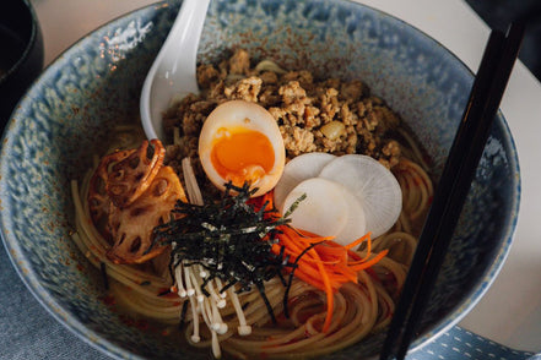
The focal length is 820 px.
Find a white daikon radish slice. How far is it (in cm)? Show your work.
Pixel: (368, 189)
Endpoints: (340, 157), (395, 221)
Span in pixels = sqrt((395 - 340)**2 + (221 - 157)**2) = 84 px
Real span ~ 4.5 cm
Depth = focal length * real span / span in pixels = 820 * 4.5 / 84 = 43.9 cm
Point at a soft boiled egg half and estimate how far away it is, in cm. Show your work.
Pixel: (242, 147)
Endpoints: (215, 109), (271, 187)
Span in pixels = sqrt((271 - 215)**2 + (187 - 109)**2) = 96 px
Real span ~ 5.3 cm
Depth = focal length * real span / span in pixels = 820 * 5.3 / 96 = 45.3 cm
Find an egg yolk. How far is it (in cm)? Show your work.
Pixel: (242, 154)
Endpoints: (211, 146), (274, 164)
Span in pixels = sqrt((274 - 211)**2 + (164 - 146)**2) = 66 px
Real span ~ 3.6 cm
Depth = focal length * real span / span in pixels = 820 * 3.6 / 66 = 44.7 cm
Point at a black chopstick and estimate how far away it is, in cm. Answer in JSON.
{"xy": [450, 196], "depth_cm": 38.4}
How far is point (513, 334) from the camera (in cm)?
42.5
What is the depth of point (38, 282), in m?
0.380
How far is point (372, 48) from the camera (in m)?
0.466
